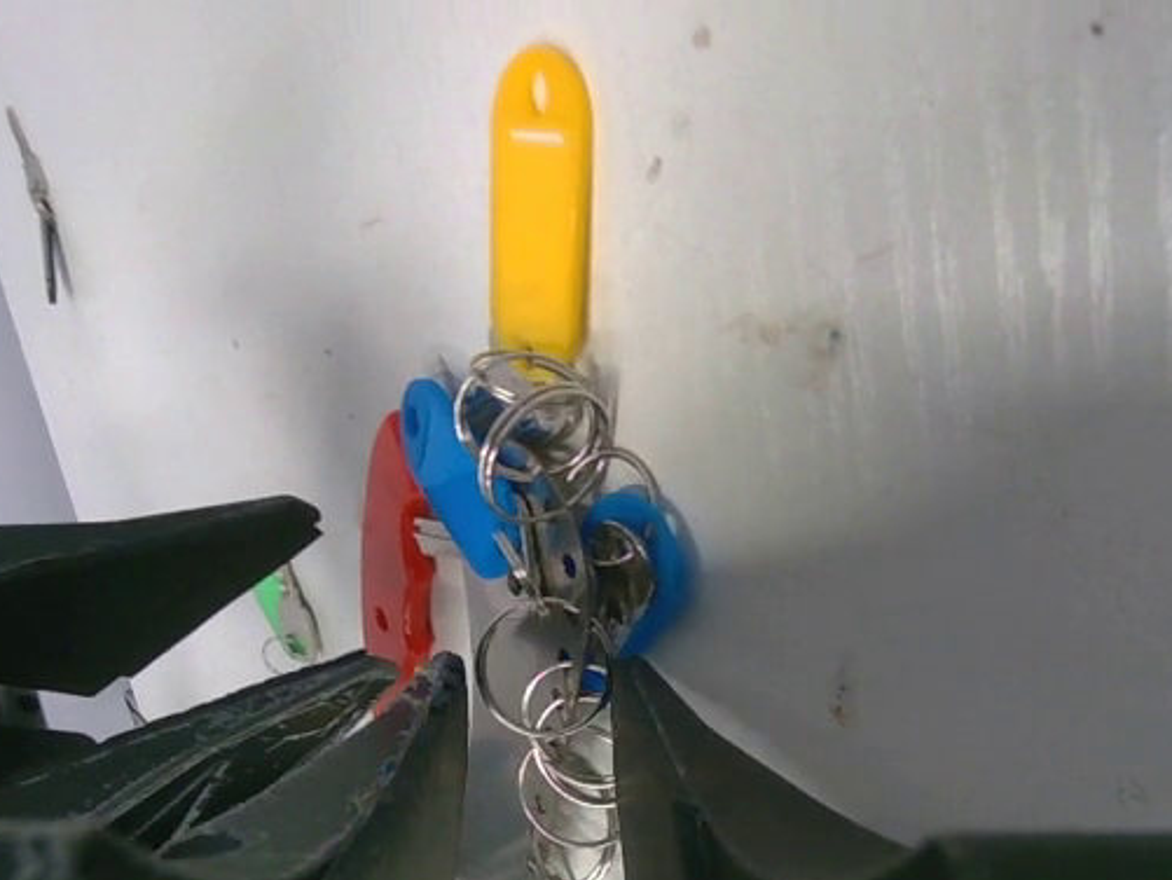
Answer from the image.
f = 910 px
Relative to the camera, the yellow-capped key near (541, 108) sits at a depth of 13.3 cm.
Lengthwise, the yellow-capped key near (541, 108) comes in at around 4.3 cm.
